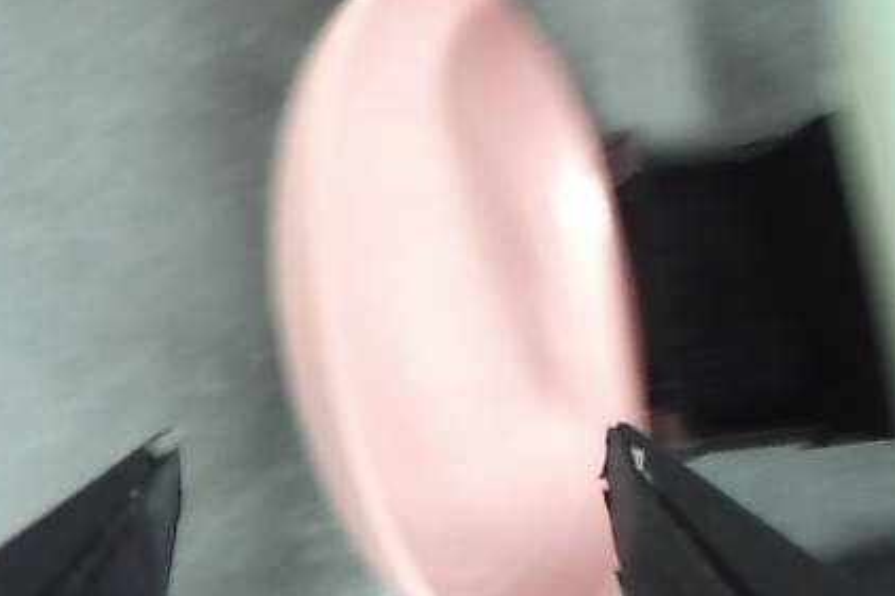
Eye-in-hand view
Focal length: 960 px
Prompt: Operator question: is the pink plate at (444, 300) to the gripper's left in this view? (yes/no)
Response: No.

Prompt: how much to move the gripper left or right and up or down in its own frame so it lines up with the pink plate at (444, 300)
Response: 1.3 cm right, 5.5 cm down.

